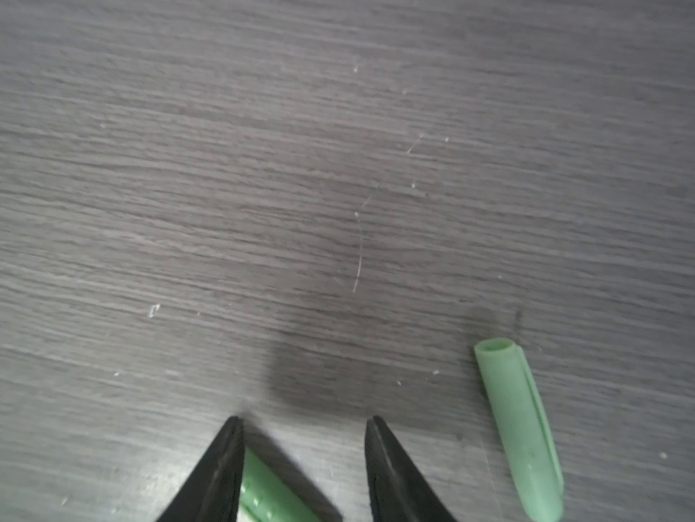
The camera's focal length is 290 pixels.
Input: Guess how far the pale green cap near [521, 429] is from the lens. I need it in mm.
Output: approximately 109 mm
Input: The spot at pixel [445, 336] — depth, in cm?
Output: approximately 11.9 cm
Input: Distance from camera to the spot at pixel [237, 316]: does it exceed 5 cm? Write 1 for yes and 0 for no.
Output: 1
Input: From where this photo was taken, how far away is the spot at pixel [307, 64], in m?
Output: approximately 0.117 m
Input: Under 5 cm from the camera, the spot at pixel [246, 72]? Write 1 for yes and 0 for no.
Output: 0
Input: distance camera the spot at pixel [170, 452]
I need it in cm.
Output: approximately 10.5 cm
